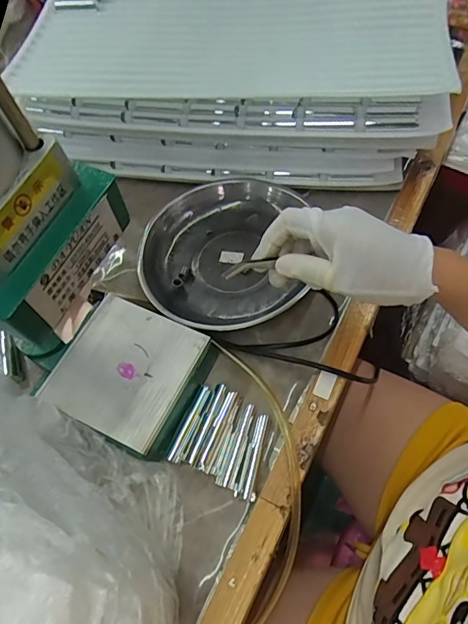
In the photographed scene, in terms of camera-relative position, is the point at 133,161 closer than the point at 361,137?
No

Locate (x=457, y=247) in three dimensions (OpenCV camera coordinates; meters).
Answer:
(0.382, -0.109, 0.755)

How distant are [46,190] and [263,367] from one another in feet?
0.95

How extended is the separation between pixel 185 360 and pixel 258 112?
0.29 metres

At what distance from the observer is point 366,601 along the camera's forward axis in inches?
16.65

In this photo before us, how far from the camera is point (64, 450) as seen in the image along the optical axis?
40.5cm

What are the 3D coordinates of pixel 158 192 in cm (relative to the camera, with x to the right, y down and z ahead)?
(-9.6, -15.4, 59.5)

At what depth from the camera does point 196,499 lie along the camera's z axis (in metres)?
0.41

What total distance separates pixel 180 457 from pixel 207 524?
0.06m

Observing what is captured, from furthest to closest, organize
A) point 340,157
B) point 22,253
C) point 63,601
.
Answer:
point 340,157 > point 63,601 > point 22,253

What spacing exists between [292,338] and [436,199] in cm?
56.1

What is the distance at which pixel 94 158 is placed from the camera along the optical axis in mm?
592

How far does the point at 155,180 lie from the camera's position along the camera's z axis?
0.59m

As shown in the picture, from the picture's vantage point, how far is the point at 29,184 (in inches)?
8.32

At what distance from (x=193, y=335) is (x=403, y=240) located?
8.16 inches

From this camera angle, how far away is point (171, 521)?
1.296 ft

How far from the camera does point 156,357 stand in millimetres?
427

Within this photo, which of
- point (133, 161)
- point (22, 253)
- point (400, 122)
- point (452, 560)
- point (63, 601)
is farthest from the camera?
point (133, 161)

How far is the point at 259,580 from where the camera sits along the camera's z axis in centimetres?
35.3

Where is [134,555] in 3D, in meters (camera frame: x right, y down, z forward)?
(-0.073, 0.180, 0.332)

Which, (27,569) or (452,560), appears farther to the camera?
(452,560)

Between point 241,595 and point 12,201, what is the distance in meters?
0.33

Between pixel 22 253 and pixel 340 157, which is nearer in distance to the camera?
pixel 22 253
